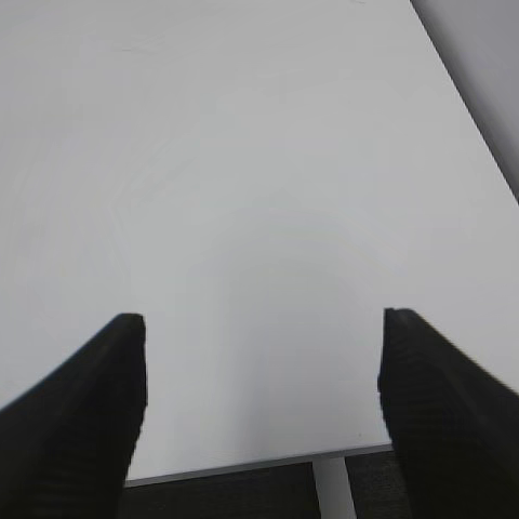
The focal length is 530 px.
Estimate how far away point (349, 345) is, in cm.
36.2
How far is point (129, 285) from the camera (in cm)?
39.3
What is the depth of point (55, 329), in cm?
37.4
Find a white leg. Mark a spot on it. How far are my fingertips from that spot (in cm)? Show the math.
Where the fingertips would meet: pixel (266, 351), depth ≈ 12.1 cm
White leg: pixel (332, 487), depth ≈ 88.6 cm
Forward = object depth - fingertip depth = 88.6 - 12.1 = 76.5 cm
Right of the fingertips ≈ 10.2 cm
Down from the fingertips ≈ 38.5 cm
Total distance = √(forward² + right² + down²) = √(76.5² + 10.2² + 38.5²) = 86.2 cm
